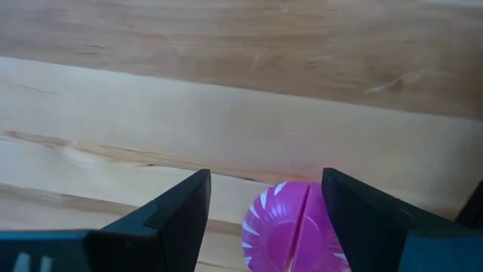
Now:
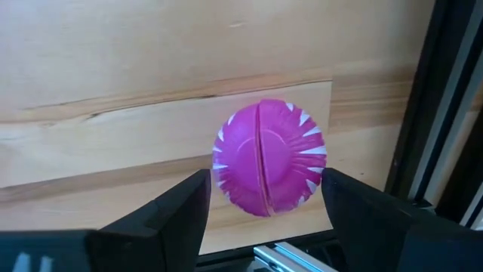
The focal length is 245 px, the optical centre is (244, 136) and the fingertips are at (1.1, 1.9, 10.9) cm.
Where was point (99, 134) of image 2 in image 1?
[148, 179]
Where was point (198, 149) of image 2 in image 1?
[233, 217]
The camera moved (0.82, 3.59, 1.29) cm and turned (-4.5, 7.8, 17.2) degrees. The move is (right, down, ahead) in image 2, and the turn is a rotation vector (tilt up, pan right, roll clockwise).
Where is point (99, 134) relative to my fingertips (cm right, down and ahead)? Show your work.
Same point in image 1: (148, 179)
Lens distortion: small
With the camera's turn undone = (148, 179) rotated by (4.5, -7.8, -17.2) degrees = (125, 194)
Parallax in y = 194 − 134 = 60 px
Pixels from centre = 194 − 136 = 58 px
Depth = (focal length × move down − pixels from centre × move ahead) / parallax = (245 × 3.59 − 58 × 1.29) / 60 = (879.55 − 74.82) / 60 = 804.73 / 60 = 13.4 cm
Right of the camera ≈ -8.1 cm
Down from the camera ≈ -0.1 cm
From the fingertips = (right, down, depth) − fingertips = (-8.1, -0.1, 13.4) − (1.1, 1.9, 10.9) = (-9.2, -2.0, 2.5) cm
Between the fingers? no
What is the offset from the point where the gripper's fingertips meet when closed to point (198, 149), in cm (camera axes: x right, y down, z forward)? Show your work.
Same point in image 1: (233, 217)
Lens distortion: small
With the camera's turn undone = (233, 217) rotated by (4.5, -7.8, -17.2) degrees = (222, 202)
Parallax in y = 202 − 149 = 53 px
Pixels from centre = 202 − 136 = 66 px
Depth = (focal length × move down − pixels from centre × move ahead) / parallax = (245 × 3.59 − 66 × 1.29) / 53 = (879.55 − 85.14) / 53 = 794.41 / 53 = 15.0 cm
Right of the camera = (x − centre x) × depth / focal length = (198 − 244) × 15.0 / 245 = -2.8 cm
Down from the camera = (y − centre y) × depth / focal length = (149 − 136) × 15.0 / 245 = 0.8 cm
From the fingertips = (right, down, depth) − fingertips = (-2.8, 0.8, 15.0) − (1.1, 1.9, 10.9) = (-3.9, -1.1, 4.1) cm
Between the fingers? no
